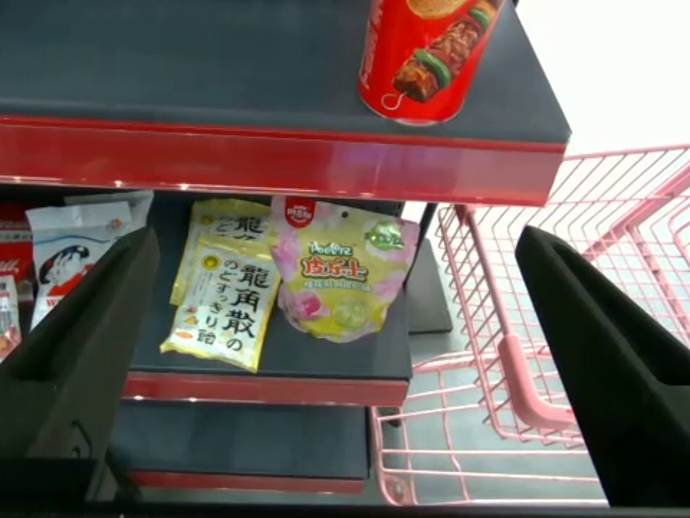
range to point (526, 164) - 29 centimetres
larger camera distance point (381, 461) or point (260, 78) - Point (381, 461)
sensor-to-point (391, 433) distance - 105 centimetres
